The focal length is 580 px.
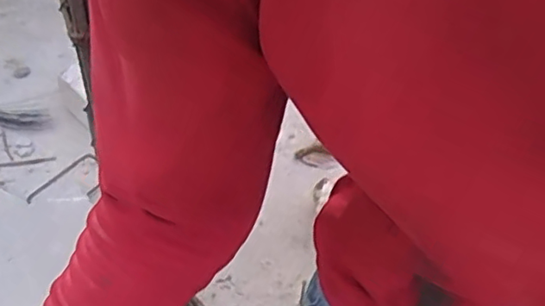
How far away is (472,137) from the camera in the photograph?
0.884 ft

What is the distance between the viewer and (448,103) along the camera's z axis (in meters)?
0.263

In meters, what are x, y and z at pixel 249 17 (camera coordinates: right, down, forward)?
(-0.012, -0.058, 0.266)

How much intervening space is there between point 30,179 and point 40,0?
59.9cm

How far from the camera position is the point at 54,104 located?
102.7 centimetres

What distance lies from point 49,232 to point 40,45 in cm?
55.3

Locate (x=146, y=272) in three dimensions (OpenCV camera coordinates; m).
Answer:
(-0.091, 0.086, 0.403)

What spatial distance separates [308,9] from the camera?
252 millimetres

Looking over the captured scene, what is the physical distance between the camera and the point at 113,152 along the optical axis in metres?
0.379

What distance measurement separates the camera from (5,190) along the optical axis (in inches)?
35.23

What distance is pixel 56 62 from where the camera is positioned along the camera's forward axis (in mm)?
1140

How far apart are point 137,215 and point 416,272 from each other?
7.97 inches

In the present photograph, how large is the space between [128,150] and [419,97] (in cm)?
18.2

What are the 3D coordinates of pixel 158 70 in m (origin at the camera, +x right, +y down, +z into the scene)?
(-0.064, -0.046, 0.323)

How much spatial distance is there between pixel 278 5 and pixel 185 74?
8.8cm

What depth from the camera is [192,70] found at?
0.323 meters

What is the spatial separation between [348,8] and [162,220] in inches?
7.98

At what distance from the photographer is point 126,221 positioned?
39.5 centimetres
